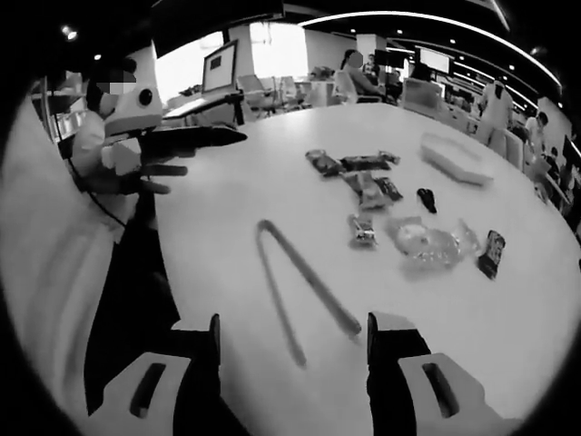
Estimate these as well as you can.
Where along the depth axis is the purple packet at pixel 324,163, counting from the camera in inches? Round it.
~11 inches
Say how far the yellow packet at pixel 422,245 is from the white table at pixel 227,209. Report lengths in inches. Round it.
~9 inches
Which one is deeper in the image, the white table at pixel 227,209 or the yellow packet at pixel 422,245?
The white table
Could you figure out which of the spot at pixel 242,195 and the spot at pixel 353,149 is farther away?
The spot at pixel 353,149
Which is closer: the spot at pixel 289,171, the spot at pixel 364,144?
The spot at pixel 289,171
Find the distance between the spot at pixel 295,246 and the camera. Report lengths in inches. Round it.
~7 inches
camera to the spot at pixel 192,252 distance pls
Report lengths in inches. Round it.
~7 inches
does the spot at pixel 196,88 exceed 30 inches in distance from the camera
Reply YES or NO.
YES
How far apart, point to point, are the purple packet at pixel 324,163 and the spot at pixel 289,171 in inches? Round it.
~2 inches
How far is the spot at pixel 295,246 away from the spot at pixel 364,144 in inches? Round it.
~12 inches
